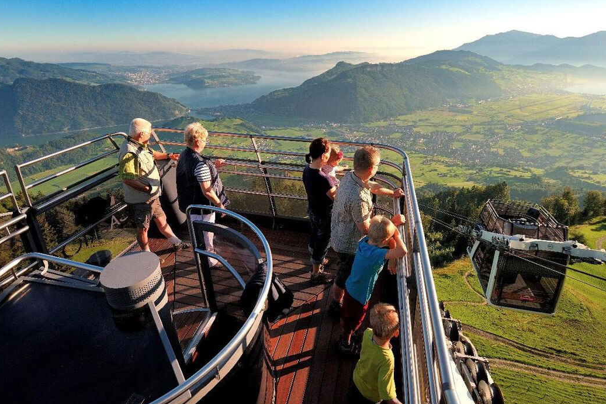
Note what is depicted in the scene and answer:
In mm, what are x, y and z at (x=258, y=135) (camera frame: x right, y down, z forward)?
(-608, -906, 4407)

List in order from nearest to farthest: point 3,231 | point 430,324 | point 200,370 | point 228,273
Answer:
point 200,370 < point 430,324 < point 228,273 < point 3,231

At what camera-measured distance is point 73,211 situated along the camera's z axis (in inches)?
169

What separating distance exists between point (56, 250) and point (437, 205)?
206 ft

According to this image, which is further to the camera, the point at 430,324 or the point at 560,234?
the point at 560,234

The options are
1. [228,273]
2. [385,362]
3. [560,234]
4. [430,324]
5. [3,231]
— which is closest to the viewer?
[430,324]

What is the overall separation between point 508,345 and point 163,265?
135 feet

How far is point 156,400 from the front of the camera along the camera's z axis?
1.04 metres

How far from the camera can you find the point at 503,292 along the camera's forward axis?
14.3m

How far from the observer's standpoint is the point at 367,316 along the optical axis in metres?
3.49

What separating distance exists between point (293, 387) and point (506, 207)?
55.9 feet

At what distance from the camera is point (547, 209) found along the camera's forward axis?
5766 cm

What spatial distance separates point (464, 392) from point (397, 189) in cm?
308

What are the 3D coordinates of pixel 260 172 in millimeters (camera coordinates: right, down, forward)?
(-656, -465, 5016)

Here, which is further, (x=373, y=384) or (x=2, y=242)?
(x=2, y=242)

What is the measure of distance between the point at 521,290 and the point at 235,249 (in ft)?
51.9

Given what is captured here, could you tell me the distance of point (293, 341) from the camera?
10.3 feet

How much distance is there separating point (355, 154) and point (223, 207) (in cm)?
198

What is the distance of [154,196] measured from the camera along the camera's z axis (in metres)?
4.10

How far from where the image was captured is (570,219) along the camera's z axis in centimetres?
5739

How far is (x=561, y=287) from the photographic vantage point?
42.8ft

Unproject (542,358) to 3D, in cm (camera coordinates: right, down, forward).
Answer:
(2470, 1615, 3291)

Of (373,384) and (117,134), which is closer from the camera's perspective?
(373,384)
